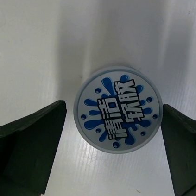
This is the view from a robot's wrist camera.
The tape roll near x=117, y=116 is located 0.6 in from the end effector's fingertips.
